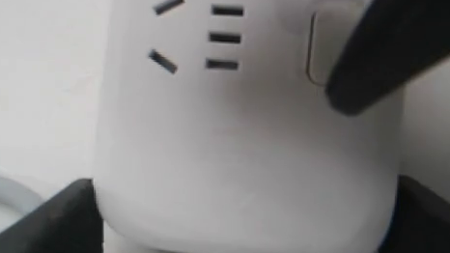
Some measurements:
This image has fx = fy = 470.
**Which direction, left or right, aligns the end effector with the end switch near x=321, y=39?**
I'd say right.

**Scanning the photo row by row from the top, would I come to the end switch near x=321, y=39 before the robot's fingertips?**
Yes.

